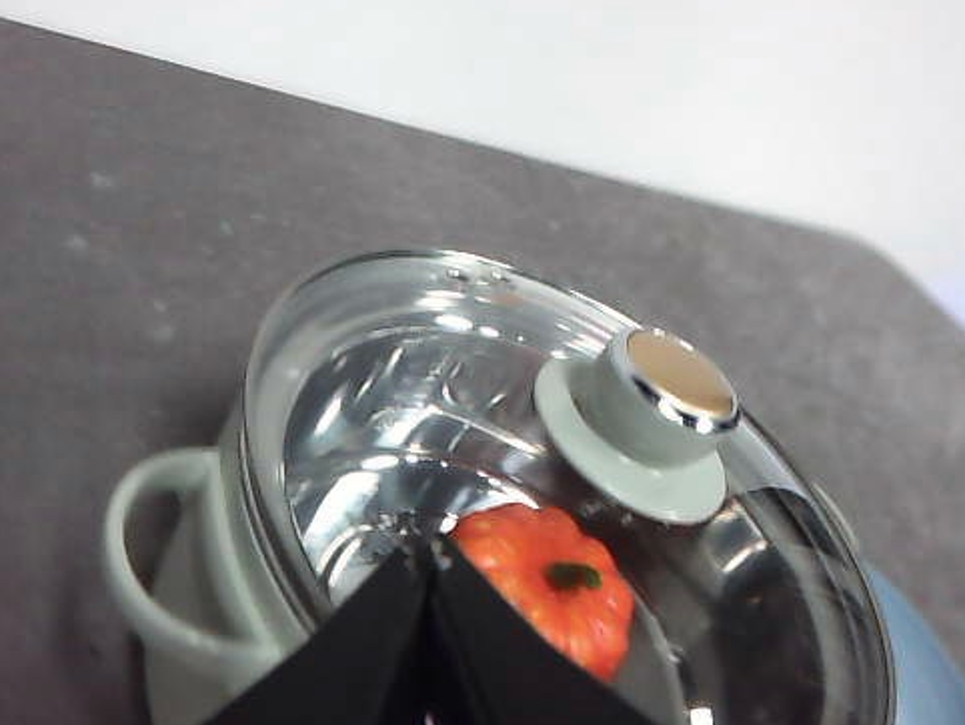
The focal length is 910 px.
> From fingertips to the pumpkin at [549, 585], what's the distance, in cm? A rough figure will do. Tell me briefly.
My estimate: 19 cm.
